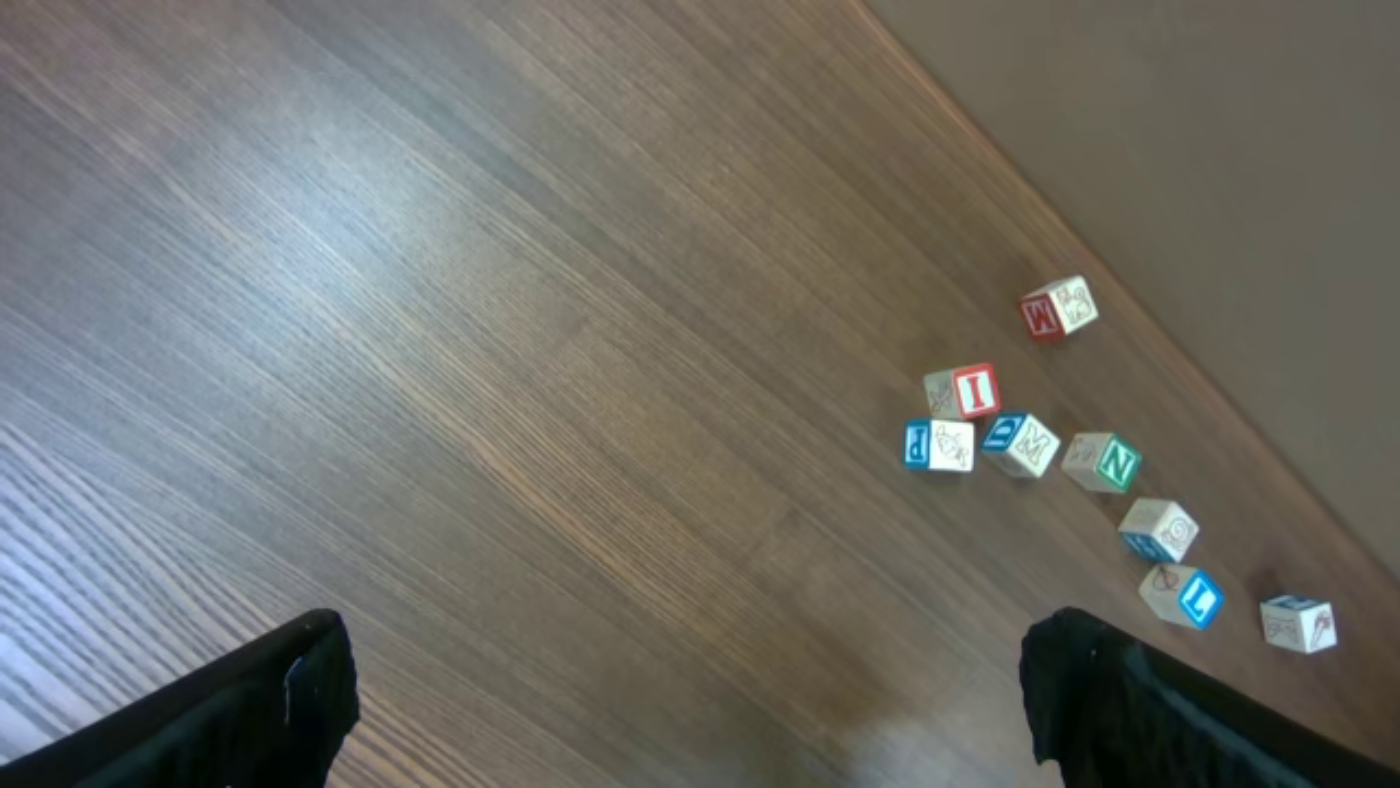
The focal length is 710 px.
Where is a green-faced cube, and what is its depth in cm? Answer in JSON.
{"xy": [1101, 462], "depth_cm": 46.0}
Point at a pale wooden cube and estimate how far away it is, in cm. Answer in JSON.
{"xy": [1300, 624], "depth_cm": 49.7}
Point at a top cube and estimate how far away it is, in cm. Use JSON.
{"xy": [1057, 307], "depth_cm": 45.9}
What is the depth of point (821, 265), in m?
0.45
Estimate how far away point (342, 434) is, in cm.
36.9
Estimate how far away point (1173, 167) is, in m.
0.43
